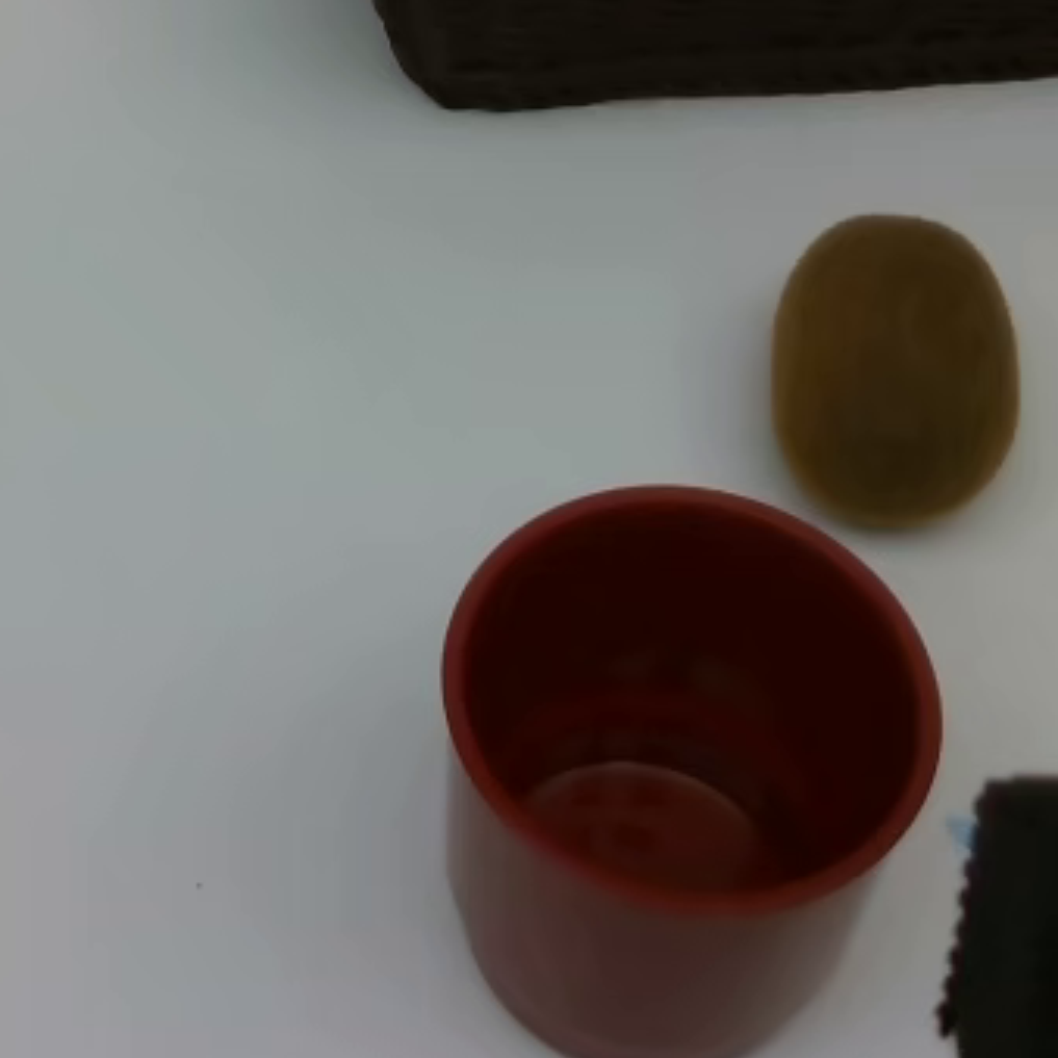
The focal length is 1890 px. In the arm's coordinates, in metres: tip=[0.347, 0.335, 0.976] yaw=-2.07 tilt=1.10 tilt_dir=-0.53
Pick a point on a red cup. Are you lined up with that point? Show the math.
Red cup: at (694, 772)
Where the gripper would land if it went straight down: below the picture
Error right in the picture ~ 0.099 m
Error up in the picture ~ 0.137 m
Picture right, in the arm's axes = (cos(yaw), sin(yaw)) = (cos(-2.07), sin(-2.07)) = (-0.479, -0.878)
Picture up, in the arm's axes = (-sin(yaw), cos(yaw)) = (0.878, -0.479)
Move = error right * picture right + error up * picture up = 0.099 * (-0.479, -0.878) + 0.137 * (0.878, -0.479) = (0.073, -0.153) m
New position = tip + move = (0.347, 0.335) + (0.073, -0.153) = (0.420, 0.182) m
Length of the move = sqrt(0.073**2 + (-0.153)**2) = 0.170 m
Lined up (within 0.02 m)? 0.170 >= 0.02, so no
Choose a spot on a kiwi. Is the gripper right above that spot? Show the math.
Kiwi: at (897, 366)
Where the gripper would land if it went straight down: below the picture
Error right in the picture ~ 0.153 m
Error up in the picture ~ 0.228 m
Picture right, in the arm's axes = (cos(yaw), sin(yaw)) = (cos(-2.07), sin(-2.07)) = (-0.479, -0.878)
Picture up, in the arm's axes = (-sin(yaw), cos(yaw)) = (0.878, -0.479)
Move = error right * picture right + error up * picture up = 0.153 * (-0.479, -0.878) + 0.228 * (0.878, -0.479) = (0.127, -0.244) m
New position = tip + move = (0.347, 0.335) + (0.127, -0.244) = (0.474, 0.091) m
Length of the move = sqrt(0.127**2 + (-0.244)**2) = 0.275 m
Lined up (within 0.02 m)? 0.275 >= 0.02, so no
